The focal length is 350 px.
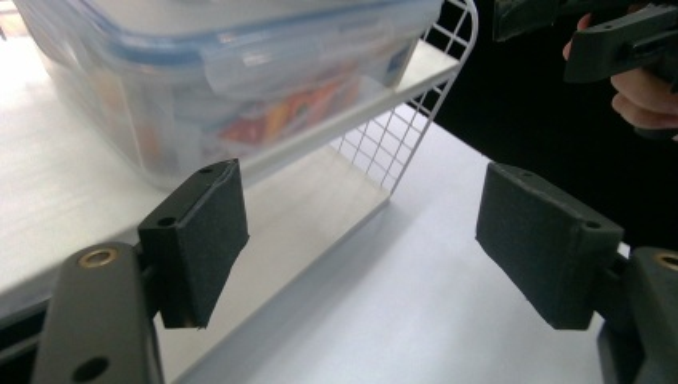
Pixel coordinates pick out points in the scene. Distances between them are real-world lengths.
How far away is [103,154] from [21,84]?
0.212 feet

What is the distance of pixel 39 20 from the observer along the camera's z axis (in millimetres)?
138

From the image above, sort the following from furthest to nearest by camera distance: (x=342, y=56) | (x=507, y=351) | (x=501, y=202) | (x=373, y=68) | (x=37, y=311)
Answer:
(x=507, y=351) > (x=373, y=68) > (x=342, y=56) > (x=501, y=202) > (x=37, y=311)

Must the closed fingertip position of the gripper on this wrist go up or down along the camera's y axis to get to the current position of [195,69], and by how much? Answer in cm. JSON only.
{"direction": "up", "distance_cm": 4.5}

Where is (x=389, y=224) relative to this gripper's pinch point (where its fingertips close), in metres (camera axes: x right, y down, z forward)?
(0.054, 0.035, 0.322)

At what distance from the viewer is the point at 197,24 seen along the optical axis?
4.28 inches

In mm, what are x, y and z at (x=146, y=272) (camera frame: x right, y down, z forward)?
(-40, 17, 72)

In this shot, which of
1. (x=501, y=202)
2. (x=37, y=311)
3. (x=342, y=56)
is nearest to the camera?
(x=37, y=311)

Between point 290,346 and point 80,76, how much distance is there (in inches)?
10.20

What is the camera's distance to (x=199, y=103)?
0.395ft

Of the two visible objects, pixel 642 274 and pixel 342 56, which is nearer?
pixel 642 274

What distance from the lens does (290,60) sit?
136 mm

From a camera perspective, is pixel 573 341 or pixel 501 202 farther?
pixel 573 341

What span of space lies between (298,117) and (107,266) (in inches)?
4.75

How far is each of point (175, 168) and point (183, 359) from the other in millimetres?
201

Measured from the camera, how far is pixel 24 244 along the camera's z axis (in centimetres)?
11.8

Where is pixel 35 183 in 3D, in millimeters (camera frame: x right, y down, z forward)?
(-117, -3, 133)

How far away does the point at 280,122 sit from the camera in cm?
16.3

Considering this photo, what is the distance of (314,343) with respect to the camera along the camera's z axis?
31.6cm

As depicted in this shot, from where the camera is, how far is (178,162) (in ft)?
0.44

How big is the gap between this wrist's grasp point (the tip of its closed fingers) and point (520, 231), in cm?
4.4

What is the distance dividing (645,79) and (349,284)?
29.8 centimetres

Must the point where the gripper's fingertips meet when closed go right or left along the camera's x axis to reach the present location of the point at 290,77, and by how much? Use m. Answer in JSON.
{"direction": "left", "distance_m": 0.030}

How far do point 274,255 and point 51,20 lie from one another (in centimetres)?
25.9

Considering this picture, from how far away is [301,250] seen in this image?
1.183 feet

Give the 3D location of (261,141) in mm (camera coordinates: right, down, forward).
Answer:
(-35, -23, 162)

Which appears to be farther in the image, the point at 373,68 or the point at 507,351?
the point at 507,351
